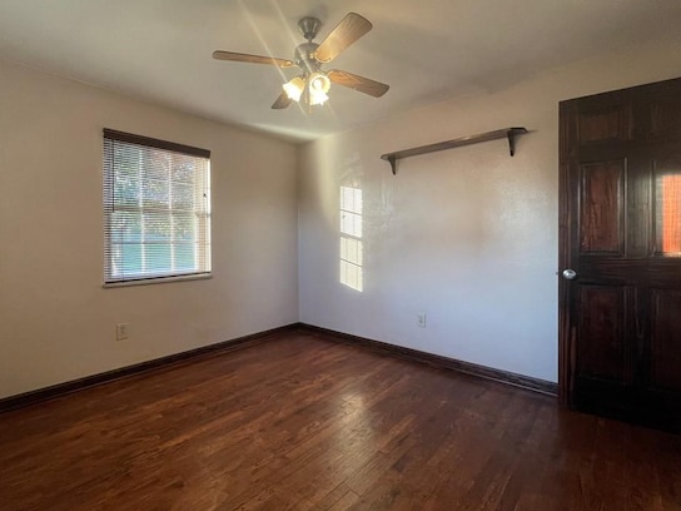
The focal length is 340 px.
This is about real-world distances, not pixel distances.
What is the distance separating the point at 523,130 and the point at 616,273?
121cm

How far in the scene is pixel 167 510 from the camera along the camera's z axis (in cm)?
150

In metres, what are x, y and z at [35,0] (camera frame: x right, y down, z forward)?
(-1.60, -1.34, 1.61)

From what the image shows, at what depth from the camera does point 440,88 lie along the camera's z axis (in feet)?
9.35

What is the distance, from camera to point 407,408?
246 centimetres

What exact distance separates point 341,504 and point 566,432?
1.52 meters

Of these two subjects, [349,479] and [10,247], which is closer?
[349,479]

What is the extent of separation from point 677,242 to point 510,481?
5.65 feet

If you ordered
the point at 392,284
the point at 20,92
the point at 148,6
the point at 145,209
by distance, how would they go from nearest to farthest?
the point at 148,6 → the point at 20,92 → the point at 145,209 → the point at 392,284

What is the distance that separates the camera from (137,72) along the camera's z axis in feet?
7.80

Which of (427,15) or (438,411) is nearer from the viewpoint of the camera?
(427,15)

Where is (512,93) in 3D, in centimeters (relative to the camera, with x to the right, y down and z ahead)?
(140, -133, 279)

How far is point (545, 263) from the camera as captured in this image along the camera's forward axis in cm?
270

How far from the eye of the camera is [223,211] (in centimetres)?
363

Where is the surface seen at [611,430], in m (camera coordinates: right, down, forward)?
(1.67, 1.07, 2.25)

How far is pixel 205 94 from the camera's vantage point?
2792 mm

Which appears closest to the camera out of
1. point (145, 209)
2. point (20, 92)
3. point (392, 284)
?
point (20, 92)

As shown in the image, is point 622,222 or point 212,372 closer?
point 622,222

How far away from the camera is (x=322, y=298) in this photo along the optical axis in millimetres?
4281

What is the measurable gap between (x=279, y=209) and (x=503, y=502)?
11.4 feet

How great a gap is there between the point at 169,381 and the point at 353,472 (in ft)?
6.09

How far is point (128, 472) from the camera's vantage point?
5.66 feet

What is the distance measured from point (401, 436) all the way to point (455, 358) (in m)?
1.27
